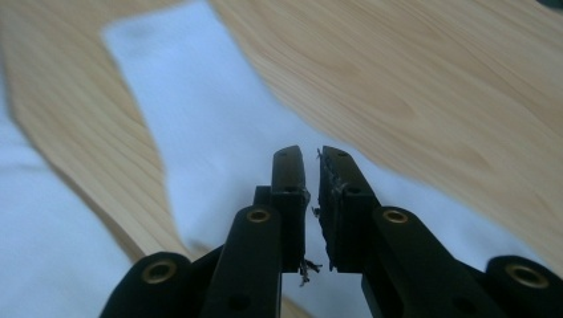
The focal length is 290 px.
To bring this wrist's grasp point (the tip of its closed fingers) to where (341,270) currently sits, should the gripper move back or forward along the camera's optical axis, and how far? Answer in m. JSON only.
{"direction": "back", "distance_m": 0.034}

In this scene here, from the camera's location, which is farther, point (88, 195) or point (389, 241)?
point (88, 195)

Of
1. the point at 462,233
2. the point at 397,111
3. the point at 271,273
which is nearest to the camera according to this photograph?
the point at 271,273

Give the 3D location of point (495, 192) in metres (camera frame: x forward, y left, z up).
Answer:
(0.155, -0.116, -0.019)

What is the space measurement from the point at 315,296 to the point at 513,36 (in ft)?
0.714

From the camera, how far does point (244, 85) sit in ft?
0.577

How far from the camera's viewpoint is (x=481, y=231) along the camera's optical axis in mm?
147

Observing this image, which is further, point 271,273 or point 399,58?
point 399,58

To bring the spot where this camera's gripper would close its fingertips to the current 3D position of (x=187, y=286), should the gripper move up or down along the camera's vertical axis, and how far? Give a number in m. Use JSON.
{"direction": "down", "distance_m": 0.018}

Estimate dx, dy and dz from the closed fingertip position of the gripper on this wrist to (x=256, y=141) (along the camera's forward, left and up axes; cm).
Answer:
(5.0, 2.2, 1.6)

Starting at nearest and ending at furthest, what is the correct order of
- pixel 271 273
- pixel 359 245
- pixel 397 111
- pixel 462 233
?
pixel 271 273, pixel 359 245, pixel 462 233, pixel 397 111

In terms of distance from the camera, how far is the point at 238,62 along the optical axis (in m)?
0.182

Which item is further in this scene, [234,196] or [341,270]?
[234,196]

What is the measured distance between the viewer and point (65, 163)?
15.6 centimetres

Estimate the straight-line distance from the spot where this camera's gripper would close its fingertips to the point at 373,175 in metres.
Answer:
0.061

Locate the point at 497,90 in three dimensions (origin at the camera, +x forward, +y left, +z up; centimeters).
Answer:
(18.0, -13.6, 4.3)

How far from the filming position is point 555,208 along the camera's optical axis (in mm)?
153

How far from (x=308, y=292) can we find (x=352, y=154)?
0.077 meters

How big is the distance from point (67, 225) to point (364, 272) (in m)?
0.142

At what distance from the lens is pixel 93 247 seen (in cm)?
13.8

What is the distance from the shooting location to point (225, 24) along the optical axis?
195mm

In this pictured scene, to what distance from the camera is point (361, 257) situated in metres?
0.077

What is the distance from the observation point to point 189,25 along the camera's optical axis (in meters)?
0.190

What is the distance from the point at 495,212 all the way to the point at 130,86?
8.58 inches

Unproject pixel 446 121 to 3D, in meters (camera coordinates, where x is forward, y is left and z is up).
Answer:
(0.171, -0.099, 0.022)

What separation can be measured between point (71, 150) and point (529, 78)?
0.281 meters
